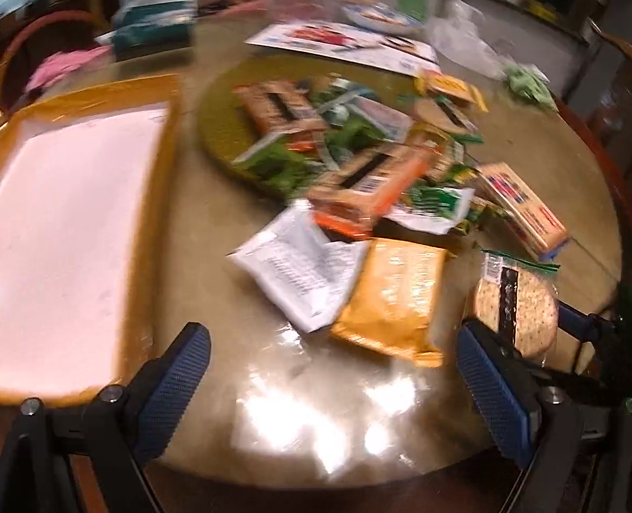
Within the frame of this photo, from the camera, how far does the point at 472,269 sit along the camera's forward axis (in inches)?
10.51

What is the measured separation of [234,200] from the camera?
284 millimetres

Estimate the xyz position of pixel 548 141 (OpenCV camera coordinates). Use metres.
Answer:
(0.383, -0.187, 0.418)

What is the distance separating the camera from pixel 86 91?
25.4cm

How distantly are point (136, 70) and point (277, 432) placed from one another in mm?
559

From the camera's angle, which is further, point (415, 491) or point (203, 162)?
point (203, 162)

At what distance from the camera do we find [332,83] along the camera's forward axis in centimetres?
31.1

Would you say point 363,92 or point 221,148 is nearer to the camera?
point 221,148

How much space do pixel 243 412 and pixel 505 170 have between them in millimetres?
315

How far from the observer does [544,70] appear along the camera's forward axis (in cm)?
122.3

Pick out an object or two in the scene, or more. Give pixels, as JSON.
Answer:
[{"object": "gold-sided white-bottomed tray", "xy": [48, 237]}]

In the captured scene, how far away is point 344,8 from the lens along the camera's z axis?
1.865 feet

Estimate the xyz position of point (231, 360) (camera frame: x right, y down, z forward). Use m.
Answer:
(-0.057, 0.070, 0.207)

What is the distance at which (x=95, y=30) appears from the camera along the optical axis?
1.001 meters

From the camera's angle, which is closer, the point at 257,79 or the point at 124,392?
the point at 124,392

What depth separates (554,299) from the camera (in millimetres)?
189

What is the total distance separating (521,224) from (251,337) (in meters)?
0.240

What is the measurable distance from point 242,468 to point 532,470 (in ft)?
0.569
